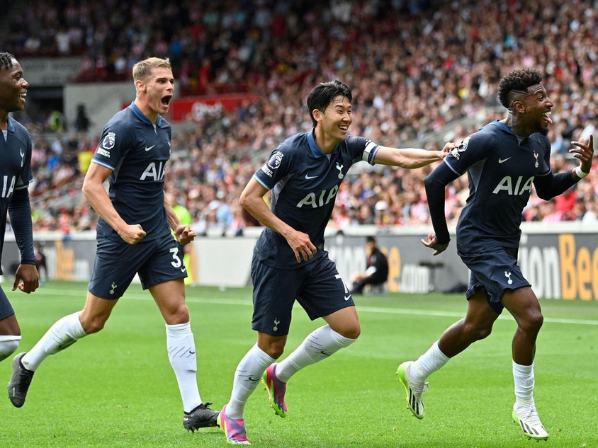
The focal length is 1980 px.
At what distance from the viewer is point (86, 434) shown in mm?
13215

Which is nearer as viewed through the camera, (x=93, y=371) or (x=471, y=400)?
(x=471, y=400)

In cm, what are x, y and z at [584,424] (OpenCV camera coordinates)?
(195, 137, 1350)

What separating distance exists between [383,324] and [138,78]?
51.7 ft

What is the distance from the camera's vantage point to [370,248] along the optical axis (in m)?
39.9

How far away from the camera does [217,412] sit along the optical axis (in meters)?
13.3

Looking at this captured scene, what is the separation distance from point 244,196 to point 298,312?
21507 mm

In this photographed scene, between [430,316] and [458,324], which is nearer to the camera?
[458,324]

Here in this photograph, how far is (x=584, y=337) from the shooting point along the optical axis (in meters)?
24.4

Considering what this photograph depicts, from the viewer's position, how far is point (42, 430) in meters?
13.5

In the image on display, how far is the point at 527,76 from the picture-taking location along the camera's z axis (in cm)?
1261

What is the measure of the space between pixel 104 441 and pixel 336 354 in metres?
9.86

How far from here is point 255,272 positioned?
42.7 feet

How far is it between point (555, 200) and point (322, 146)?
84.5ft

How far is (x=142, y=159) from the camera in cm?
1363

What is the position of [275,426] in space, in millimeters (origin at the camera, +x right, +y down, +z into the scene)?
(-168, 1430, 13946)

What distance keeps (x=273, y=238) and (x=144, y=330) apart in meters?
16.0

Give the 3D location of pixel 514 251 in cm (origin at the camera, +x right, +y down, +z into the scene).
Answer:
(142, 18, 1307)

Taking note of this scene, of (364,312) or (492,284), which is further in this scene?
(364,312)

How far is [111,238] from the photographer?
13.7 metres

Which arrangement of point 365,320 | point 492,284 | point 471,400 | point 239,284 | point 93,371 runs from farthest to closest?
point 239,284
point 365,320
point 93,371
point 471,400
point 492,284

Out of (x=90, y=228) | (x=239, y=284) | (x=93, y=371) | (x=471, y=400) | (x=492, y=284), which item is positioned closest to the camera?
(x=492, y=284)

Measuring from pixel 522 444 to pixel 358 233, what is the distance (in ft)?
103
